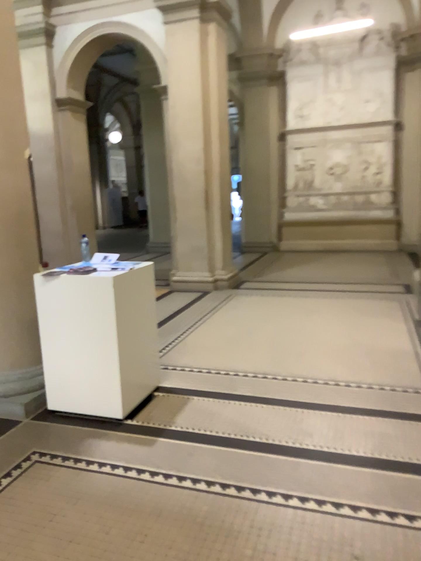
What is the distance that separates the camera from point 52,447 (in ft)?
9.19

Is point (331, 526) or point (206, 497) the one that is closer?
point (331, 526)

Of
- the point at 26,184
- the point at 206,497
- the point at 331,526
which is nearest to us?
the point at 331,526

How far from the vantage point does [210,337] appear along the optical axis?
478 cm

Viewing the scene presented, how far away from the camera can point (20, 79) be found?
10.9ft

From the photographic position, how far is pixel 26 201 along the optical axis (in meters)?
3.28

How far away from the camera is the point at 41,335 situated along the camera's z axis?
319cm

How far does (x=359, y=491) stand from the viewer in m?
2.29

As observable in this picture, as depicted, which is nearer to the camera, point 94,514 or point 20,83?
point 94,514

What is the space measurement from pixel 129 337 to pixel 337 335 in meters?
2.39

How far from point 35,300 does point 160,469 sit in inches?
56.1

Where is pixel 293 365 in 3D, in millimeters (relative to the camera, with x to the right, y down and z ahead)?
(716, 779, 3934)

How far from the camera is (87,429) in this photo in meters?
3.01

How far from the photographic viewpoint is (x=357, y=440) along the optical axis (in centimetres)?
275

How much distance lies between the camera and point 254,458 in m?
2.62

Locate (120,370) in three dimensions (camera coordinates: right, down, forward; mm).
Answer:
(-585, 632, 3043)

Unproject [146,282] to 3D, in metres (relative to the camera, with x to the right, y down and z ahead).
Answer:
(-0.44, 0.06, 3.29)

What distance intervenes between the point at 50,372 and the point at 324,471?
6.27 feet

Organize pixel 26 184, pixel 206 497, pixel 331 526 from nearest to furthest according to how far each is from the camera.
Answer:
pixel 331 526 < pixel 206 497 < pixel 26 184

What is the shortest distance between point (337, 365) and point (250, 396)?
0.93 m

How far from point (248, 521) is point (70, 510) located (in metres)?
0.85

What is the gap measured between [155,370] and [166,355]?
28.6 inches
